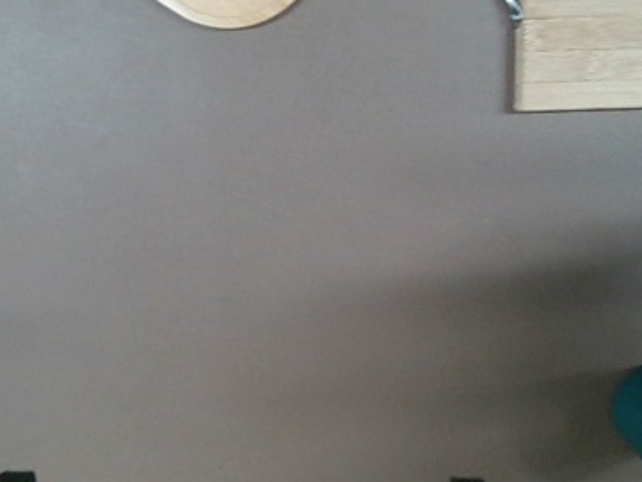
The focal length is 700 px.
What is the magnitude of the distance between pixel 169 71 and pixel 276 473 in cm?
33.6

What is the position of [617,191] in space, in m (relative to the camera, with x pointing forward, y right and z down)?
(0.549, 0.229, -0.038)

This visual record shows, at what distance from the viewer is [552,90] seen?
51.5 centimetres

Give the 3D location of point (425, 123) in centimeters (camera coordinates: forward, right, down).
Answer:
(53.2, 7.8, -8.9)

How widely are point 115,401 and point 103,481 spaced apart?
0.239ft

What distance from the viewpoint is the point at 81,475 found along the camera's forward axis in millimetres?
572

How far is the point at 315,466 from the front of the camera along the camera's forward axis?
0.579 m

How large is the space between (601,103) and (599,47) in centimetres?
4.0

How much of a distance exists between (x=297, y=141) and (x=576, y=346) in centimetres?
27.9

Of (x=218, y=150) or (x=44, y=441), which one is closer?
(x=218, y=150)

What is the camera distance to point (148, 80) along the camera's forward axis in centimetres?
51.6

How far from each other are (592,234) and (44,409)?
462mm

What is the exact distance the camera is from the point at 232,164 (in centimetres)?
53.0

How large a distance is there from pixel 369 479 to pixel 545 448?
5.88 inches

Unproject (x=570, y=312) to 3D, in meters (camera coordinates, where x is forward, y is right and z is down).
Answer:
(0.566, 0.200, 0.057)

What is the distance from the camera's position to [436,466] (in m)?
0.585

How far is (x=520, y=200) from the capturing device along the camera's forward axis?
1.794 feet

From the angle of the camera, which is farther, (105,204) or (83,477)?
(83,477)

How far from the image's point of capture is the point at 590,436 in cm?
58.8

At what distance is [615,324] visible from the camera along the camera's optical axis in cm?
57.0

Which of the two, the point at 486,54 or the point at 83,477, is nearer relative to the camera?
the point at 486,54
